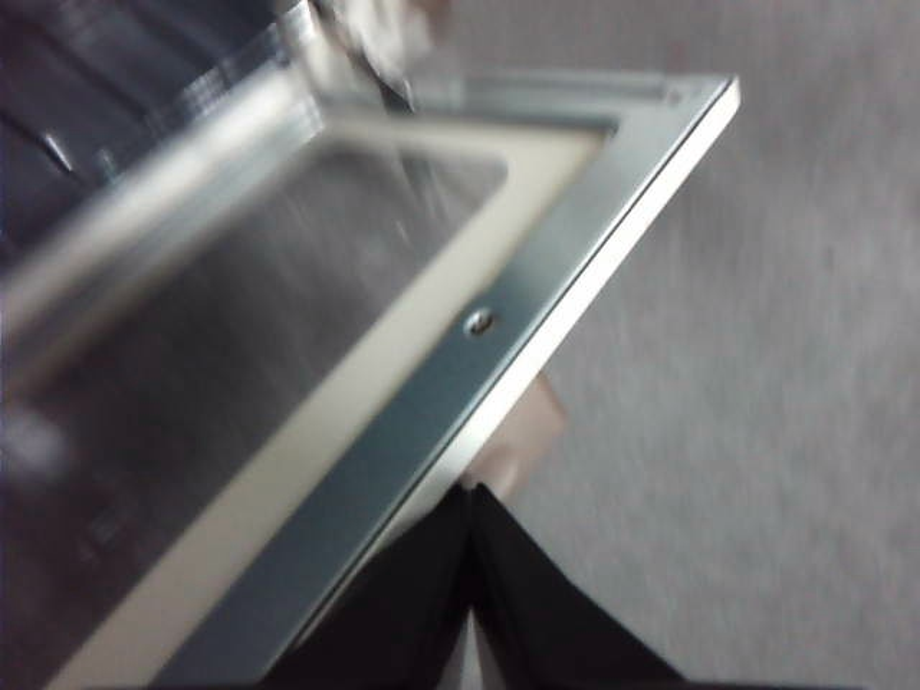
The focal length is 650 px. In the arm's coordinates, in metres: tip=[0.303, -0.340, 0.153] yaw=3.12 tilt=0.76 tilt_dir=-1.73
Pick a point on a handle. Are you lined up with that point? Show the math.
Handle: pixel (525, 433)
Going straight down, the gripper lands at: (431, 558)
Gap right in the picture ≈ 0.010 m
Gap up in the picture ≈ 0.013 m
Picture right, in the arm's axes = (cos(yaw), sin(yaw)) = (cos(3.12), sin(3.12)) = (-1.000, 0.022)
Picture up, in the arm's axes = (-sin(yaw), cos(yaw)) = (-0.022, -1.000)
Move = gap right * picture right + gap up * picture up = 0.010 * (-1.000, 0.022) + 0.013 * (-0.022, -1.000) = (-0.010, -0.013) m
Goal = tip + move = (0.303, -0.340) + (-0.010, -0.013) = (0.293, -0.353) m
Distance to move = sqrt((-0.010)^2 + (-0.013)^2) = 0.016 m
Lined up (within 0.02 m)? 0.016 < 0.02, so yes
